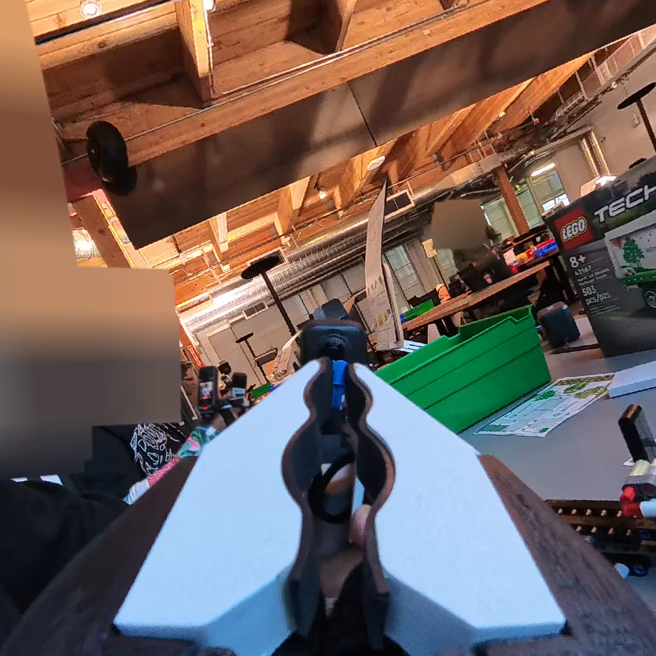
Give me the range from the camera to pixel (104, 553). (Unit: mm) 70 millimetres.
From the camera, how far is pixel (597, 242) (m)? 0.537 metres.
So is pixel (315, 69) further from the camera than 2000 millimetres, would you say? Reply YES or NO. YES.
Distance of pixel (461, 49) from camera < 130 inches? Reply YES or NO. NO.
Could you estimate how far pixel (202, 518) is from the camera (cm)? 7.7 centimetres.
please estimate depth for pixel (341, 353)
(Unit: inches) 11.5 inches.
